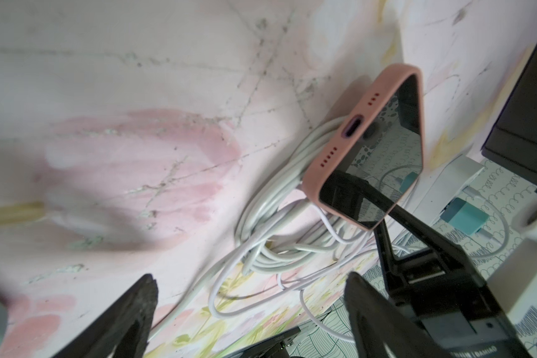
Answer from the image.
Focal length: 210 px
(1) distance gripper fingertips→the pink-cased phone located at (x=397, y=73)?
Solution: The fingertips are 4.3in from the pink-cased phone located at (x=397, y=73).
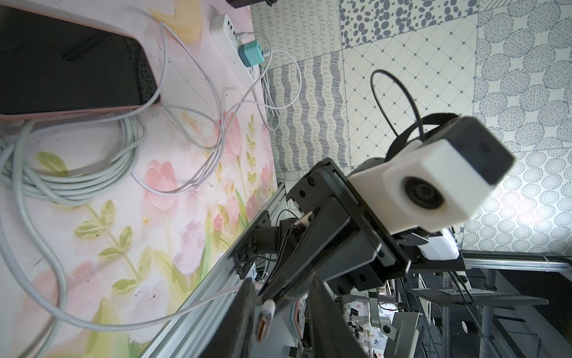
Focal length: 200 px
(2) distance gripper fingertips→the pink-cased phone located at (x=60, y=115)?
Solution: The fingertips are 8.6in from the pink-cased phone located at (x=60, y=115).
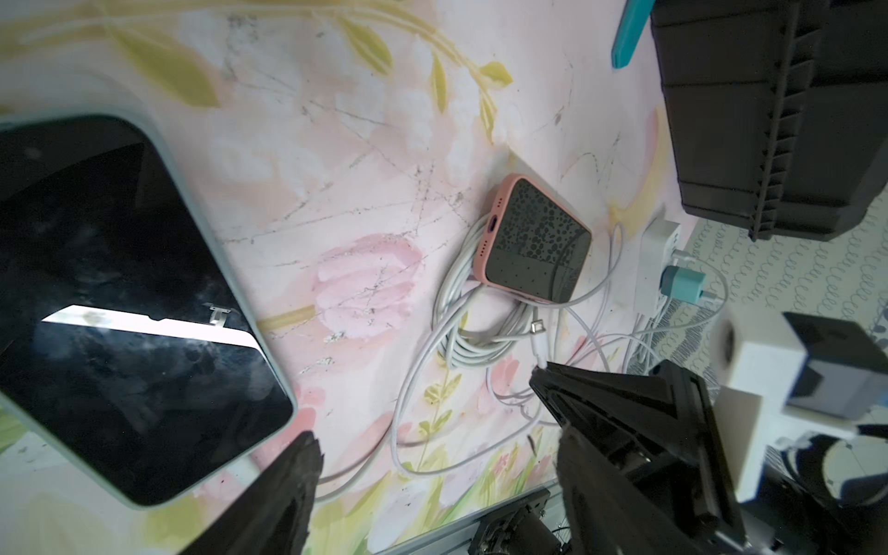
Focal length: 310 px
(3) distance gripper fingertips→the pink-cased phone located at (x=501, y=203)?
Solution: The fingertips are 5.9in from the pink-cased phone located at (x=501, y=203).
